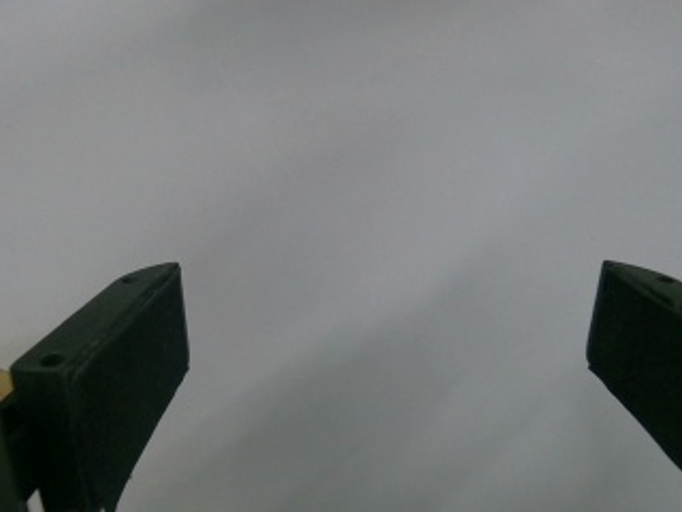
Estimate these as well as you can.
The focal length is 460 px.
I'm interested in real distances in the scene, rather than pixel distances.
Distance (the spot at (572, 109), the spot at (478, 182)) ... 5.5 cm
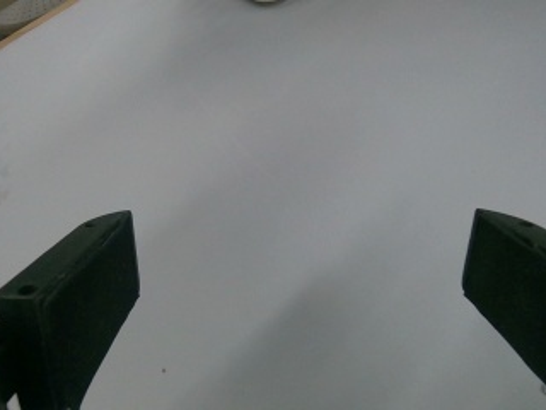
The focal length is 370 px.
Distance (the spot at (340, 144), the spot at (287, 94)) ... 4.9 cm
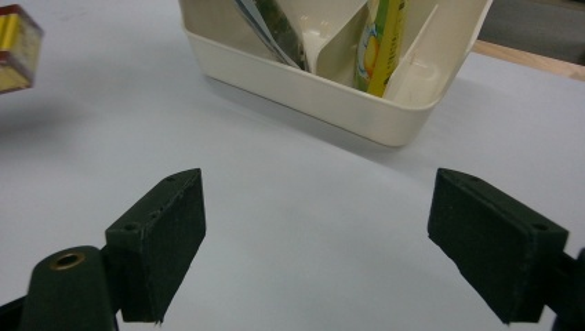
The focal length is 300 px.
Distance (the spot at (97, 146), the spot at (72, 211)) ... 5.9 cm
